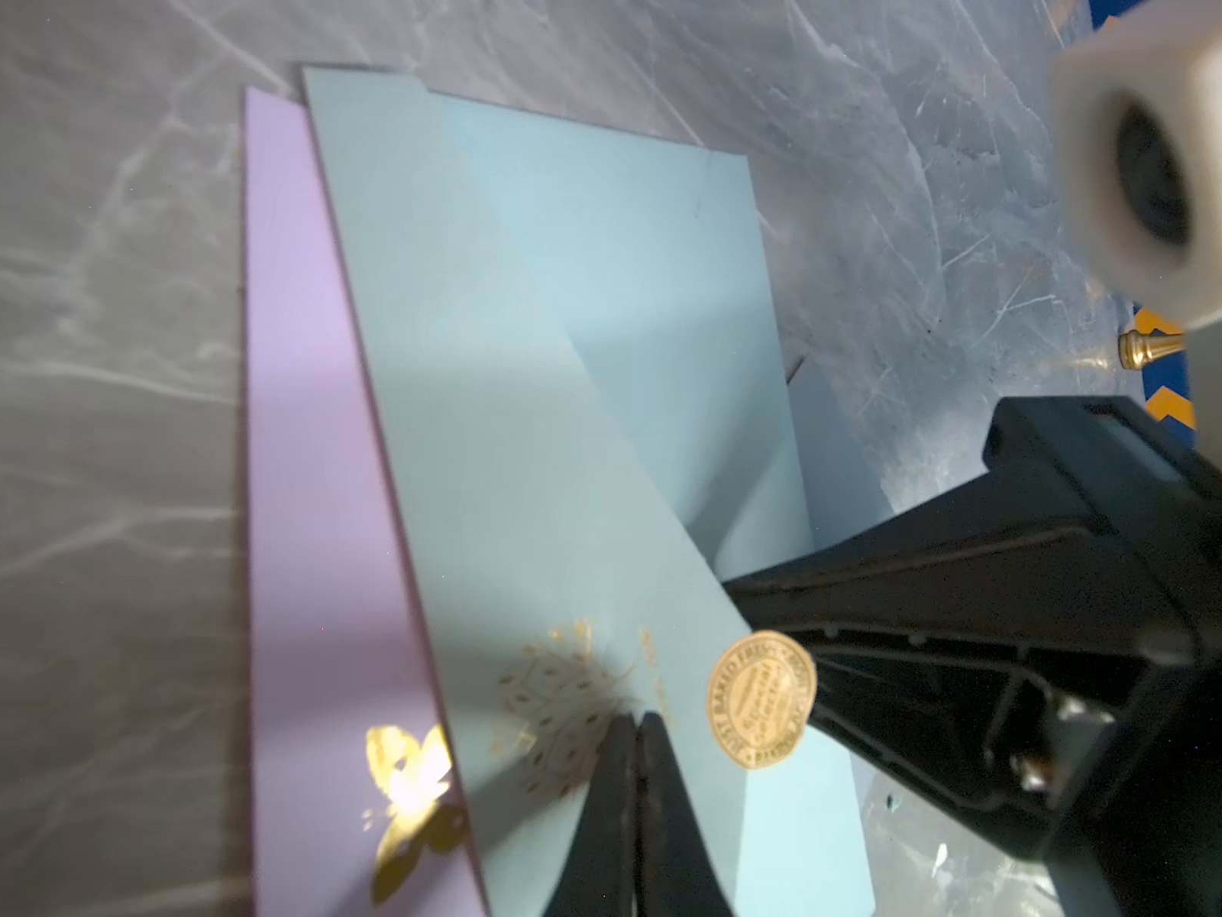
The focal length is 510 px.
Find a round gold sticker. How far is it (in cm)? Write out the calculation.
Pixel: (761, 697)
Edge pixels: (709, 682), (808, 717)
Span in pixels = √((808 - 709)² + (717 - 682)²) = 105 px
Actual span ≈ 2.2 cm
Depth = focal length · actual span / span in pixels = 510 · 2.2 / 105 = 10.7 cm
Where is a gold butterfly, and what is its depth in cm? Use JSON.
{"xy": [405, 792], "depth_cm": 8.3}
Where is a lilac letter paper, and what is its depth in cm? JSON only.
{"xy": [321, 510], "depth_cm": 8.0}
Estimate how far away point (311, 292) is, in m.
0.082
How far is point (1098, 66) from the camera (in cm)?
6.1
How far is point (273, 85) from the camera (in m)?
0.082
